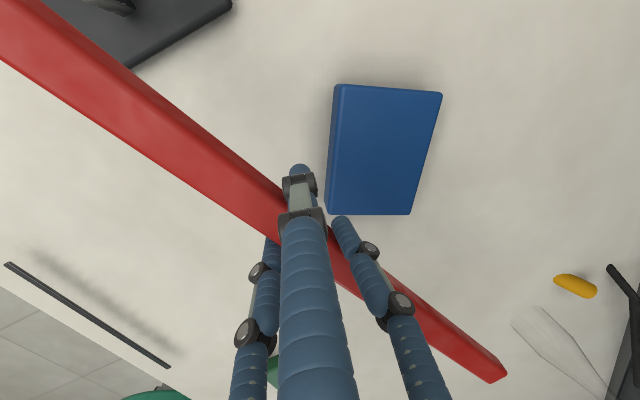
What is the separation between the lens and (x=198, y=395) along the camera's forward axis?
54.2 centimetres

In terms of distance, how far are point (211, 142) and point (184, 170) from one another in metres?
0.023

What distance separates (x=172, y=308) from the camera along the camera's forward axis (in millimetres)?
414

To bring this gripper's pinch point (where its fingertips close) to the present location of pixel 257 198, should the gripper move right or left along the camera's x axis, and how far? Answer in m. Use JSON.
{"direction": "left", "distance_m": 0.032}

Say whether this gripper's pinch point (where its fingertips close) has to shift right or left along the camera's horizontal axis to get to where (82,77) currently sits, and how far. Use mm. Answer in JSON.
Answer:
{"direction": "left", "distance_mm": 107}

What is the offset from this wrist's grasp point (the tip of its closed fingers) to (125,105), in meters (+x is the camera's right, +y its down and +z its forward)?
(-0.092, -0.065, -0.054)

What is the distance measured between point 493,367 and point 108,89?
0.433 m

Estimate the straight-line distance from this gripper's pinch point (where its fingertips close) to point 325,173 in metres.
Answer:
0.170

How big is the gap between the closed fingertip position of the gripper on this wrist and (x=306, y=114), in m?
0.174

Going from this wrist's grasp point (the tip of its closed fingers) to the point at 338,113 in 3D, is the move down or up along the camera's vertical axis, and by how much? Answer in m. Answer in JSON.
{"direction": "up", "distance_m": 0.112}

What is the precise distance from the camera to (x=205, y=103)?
277 mm

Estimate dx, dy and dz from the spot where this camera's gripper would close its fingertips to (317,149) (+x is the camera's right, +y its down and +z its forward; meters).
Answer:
(0.005, -0.084, 0.143)

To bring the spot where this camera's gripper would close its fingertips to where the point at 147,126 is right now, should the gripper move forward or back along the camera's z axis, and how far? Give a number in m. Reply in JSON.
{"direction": "back", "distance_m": 0.048}

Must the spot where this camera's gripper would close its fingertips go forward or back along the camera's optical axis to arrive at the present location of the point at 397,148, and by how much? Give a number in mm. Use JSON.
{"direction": "forward", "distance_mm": 108}

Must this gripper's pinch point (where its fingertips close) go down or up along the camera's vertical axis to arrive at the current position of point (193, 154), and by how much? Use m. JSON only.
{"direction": "up", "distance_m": 0.043}

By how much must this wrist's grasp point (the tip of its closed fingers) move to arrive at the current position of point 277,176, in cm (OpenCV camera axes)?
(-5.1, -4.9, 15.3)

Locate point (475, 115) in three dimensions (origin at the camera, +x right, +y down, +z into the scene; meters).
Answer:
(0.213, -0.116, 0.323)

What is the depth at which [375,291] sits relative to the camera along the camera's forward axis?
0.416 ft

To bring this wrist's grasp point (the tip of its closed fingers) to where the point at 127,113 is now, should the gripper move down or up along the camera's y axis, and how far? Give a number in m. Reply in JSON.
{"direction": "up", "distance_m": 0.062}

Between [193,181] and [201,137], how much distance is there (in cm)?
2.7
